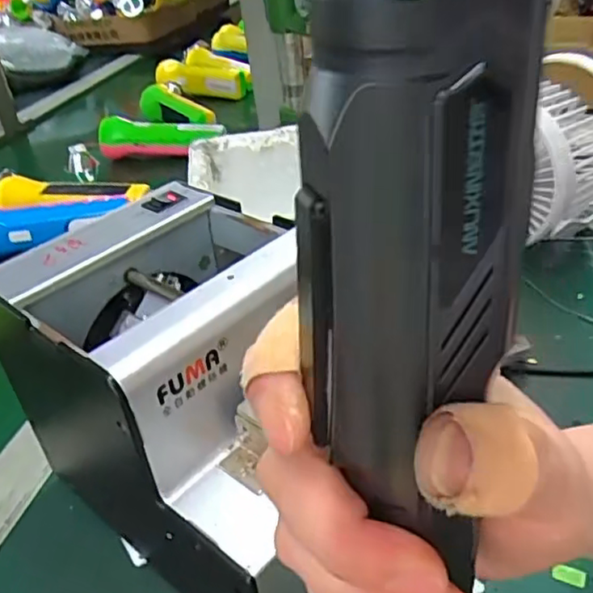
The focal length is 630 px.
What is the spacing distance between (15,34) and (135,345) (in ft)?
3.437

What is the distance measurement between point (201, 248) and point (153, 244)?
34 mm

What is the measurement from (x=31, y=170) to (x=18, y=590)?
0.741 metres

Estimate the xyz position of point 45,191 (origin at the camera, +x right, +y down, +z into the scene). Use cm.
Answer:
(-25.5, -10.7, 64.0)

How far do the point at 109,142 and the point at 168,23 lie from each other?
0.474 meters

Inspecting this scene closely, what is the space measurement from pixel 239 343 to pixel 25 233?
0.402 metres

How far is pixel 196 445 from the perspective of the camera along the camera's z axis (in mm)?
276

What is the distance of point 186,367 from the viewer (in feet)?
0.804

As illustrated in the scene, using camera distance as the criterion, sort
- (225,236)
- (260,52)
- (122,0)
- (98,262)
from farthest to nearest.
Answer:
(122,0) > (260,52) > (225,236) > (98,262)

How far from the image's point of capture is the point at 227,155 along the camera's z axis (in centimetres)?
53.2

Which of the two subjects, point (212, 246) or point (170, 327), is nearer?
point (170, 327)

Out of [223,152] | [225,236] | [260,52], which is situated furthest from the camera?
[260,52]

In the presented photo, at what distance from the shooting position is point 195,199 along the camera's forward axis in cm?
33.5

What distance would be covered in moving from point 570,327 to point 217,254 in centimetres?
26.1

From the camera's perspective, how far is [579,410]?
15.25 inches

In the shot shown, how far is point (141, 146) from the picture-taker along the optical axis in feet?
2.470

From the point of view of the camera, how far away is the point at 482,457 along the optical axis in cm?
12.1

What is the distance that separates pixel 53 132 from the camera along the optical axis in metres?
1.070

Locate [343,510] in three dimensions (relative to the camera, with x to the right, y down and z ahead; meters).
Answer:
(0.011, 0.050, 0.148)

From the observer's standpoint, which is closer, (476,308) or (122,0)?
(476,308)

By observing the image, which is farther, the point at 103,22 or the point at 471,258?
the point at 103,22

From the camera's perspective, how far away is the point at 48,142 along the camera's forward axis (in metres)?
1.078

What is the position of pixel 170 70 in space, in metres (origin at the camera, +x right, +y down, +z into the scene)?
(-0.189, -0.337, 0.939)
